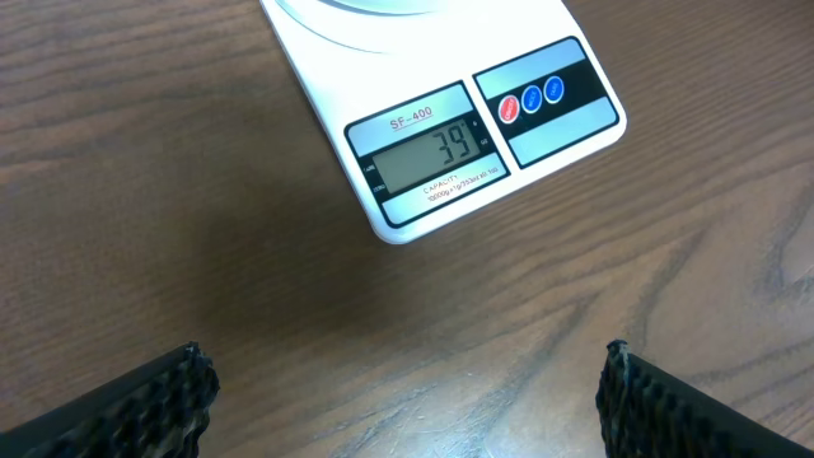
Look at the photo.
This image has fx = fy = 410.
what in-plane offset gets the end effector aligned with the scale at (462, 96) in the wrist cam view
I need it in cm. -> 2.7 to the right; 4.1 up
The scale: still ahead of the fingertips after they advance 20 cm in the direction they face? Answer yes or no. -> No.
